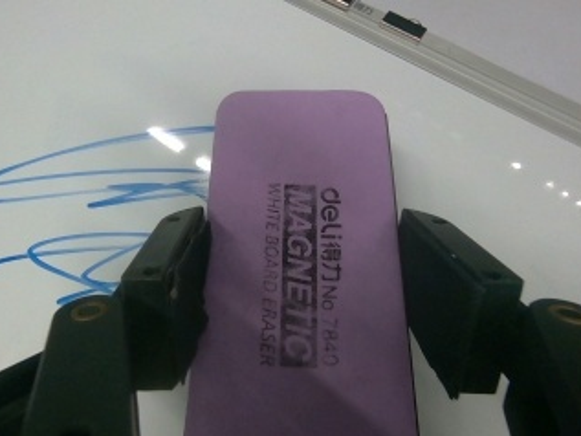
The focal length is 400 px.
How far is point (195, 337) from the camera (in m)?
0.080
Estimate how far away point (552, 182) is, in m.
0.141
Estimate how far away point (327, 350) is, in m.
0.080
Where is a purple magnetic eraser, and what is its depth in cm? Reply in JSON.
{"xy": [301, 376], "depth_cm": 7.8}
